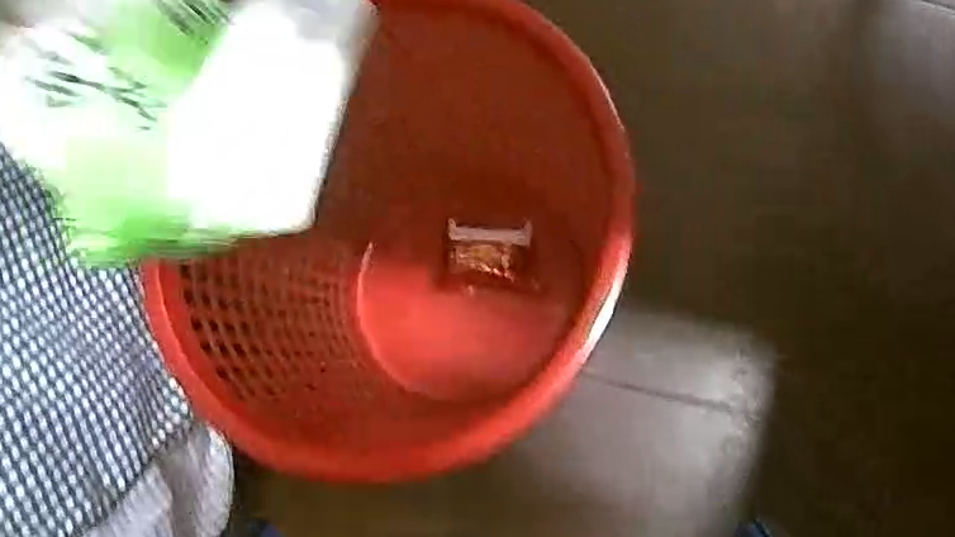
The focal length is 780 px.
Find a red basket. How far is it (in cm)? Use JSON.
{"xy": [332, 345], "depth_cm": 43.8}
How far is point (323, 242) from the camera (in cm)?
43.9
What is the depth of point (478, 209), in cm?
46.0
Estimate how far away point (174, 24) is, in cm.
15.2
